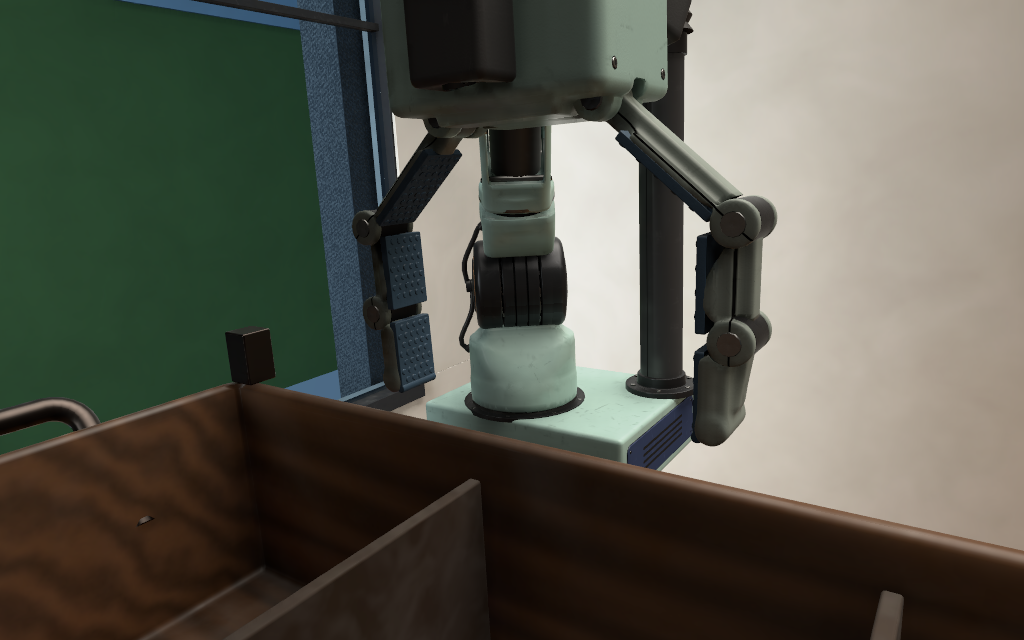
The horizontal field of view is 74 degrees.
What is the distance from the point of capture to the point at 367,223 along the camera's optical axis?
0.308 m

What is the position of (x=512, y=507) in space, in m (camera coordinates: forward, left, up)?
(0.485, 0.000, -0.134)

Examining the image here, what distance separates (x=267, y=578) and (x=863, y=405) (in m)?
2.061

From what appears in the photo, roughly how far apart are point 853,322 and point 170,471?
2.099 meters

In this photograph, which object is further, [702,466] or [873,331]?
[702,466]

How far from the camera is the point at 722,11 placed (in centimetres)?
219.2

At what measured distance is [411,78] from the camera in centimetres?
23.0

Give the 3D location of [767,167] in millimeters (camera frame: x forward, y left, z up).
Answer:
(2214, -834, 498)

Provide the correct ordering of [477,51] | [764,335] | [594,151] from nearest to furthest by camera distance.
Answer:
[477,51] → [764,335] → [594,151]

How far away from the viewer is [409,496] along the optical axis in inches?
21.45

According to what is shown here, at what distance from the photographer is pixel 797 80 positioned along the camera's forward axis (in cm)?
211.1

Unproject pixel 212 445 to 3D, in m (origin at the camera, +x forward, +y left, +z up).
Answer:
(0.634, 0.280, -0.117)

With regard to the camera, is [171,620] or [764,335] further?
[171,620]

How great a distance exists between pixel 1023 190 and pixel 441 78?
7.160ft

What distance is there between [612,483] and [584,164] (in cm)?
226.9

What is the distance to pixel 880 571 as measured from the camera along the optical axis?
13.80 inches

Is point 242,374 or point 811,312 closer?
point 242,374

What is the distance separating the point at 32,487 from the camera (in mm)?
513

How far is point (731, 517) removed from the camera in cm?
39.1

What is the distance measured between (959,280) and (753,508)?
6.546 ft

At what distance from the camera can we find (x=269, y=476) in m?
0.653

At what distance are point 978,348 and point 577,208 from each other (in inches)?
54.67

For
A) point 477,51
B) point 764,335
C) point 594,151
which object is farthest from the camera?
point 594,151
